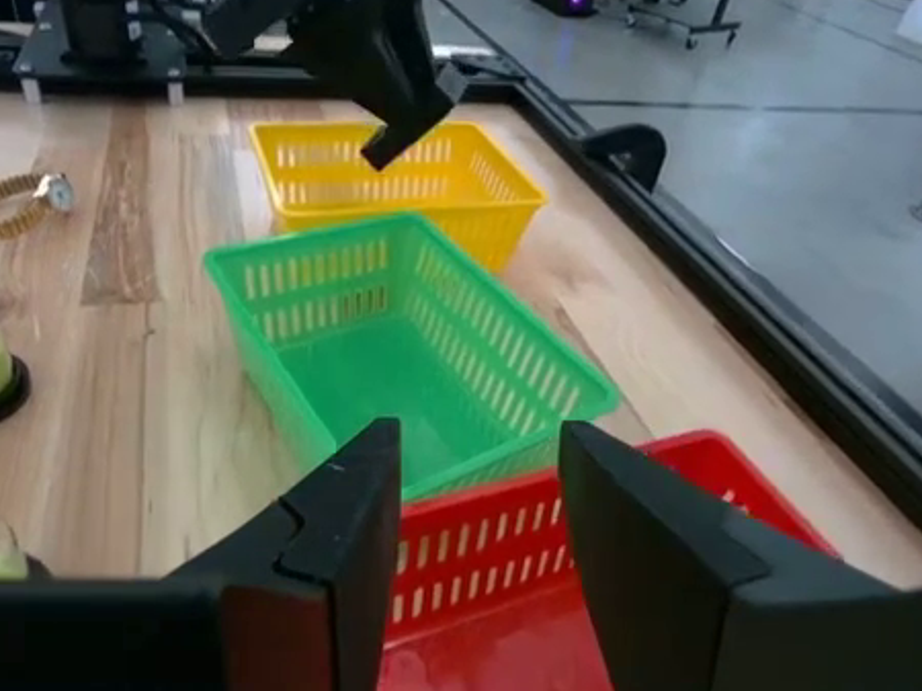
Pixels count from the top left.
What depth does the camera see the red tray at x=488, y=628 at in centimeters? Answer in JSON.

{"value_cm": 23.1}

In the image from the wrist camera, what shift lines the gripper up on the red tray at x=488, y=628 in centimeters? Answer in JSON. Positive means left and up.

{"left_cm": -1.4, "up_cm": -12.2}

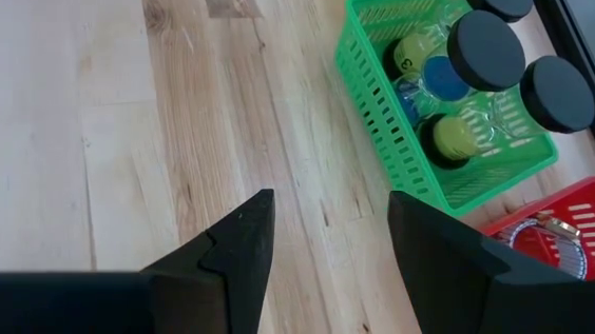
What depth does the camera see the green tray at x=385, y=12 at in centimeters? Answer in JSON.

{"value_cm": 24.6}

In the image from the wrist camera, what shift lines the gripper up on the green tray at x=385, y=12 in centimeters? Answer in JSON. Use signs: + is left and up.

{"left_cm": -5.1, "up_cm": 5.9}

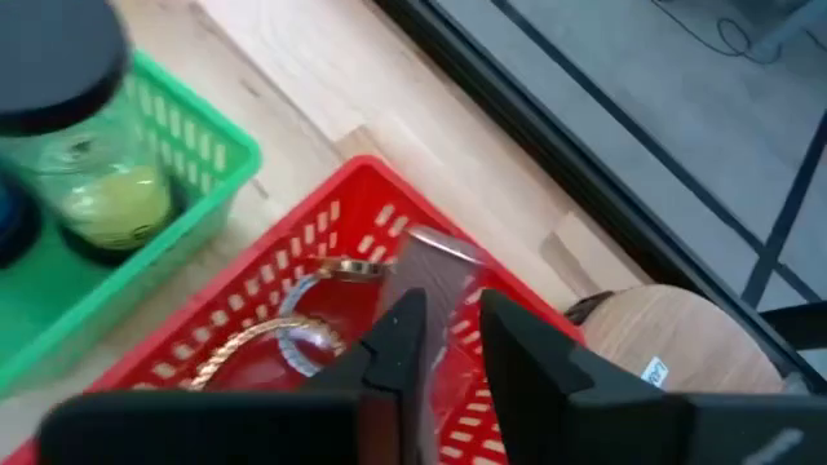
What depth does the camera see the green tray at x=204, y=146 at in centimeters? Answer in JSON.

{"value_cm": 15.7}

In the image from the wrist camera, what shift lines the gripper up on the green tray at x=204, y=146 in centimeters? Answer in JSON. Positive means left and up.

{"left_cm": 8.9, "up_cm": 3.2}

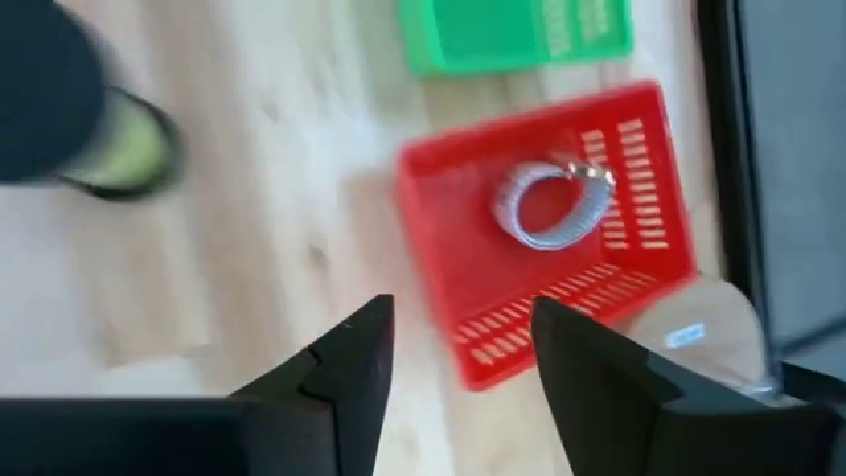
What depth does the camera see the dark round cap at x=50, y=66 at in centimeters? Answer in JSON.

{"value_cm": 10.1}

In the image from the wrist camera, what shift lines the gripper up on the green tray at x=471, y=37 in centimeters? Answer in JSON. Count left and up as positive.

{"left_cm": -1.7, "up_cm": 7.8}

